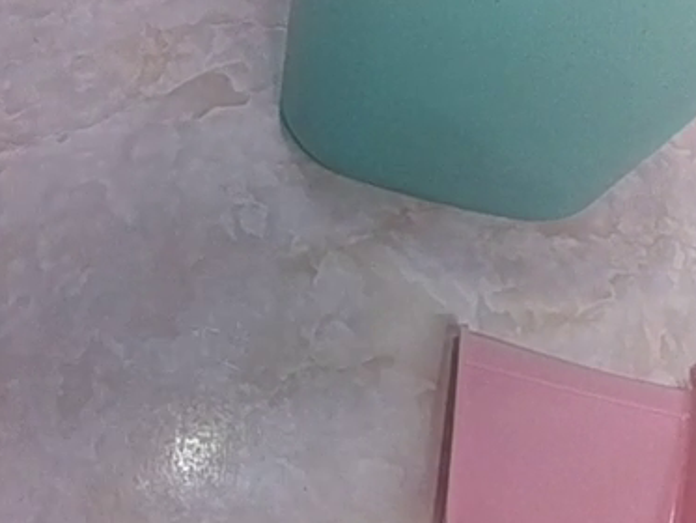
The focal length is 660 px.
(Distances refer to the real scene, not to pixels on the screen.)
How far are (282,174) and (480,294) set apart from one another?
0.374 feet

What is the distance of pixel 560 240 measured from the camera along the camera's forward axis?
34.3 centimetres

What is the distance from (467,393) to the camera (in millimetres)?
295

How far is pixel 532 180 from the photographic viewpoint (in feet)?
0.973

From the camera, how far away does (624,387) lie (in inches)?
12.29

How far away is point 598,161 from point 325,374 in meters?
0.154

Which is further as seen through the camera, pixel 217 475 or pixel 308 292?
pixel 308 292

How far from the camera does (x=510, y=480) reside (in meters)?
0.281

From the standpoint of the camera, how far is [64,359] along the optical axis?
0.268m

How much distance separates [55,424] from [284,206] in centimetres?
14.7

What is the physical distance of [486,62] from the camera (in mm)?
227

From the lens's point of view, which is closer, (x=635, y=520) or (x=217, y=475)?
(x=217, y=475)

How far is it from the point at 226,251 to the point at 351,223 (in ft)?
0.205

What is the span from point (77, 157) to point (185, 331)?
0.107 metres

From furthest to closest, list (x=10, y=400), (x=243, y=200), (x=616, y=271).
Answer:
(x=616, y=271) → (x=243, y=200) → (x=10, y=400)

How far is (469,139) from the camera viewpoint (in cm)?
27.4

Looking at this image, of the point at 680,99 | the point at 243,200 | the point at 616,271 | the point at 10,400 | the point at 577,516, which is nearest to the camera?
the point at 680,99

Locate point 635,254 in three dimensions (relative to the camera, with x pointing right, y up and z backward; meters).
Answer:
(0.162, 0.005, -0.350)

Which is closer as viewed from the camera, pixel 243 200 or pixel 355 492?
pixel 355 492

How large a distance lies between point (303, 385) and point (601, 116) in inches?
6.62

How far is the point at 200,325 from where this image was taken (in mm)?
287

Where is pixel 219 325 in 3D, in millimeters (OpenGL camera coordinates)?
(-57, -28, -288)

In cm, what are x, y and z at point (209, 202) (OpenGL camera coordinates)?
(-6.6, 2.8, -31.2)
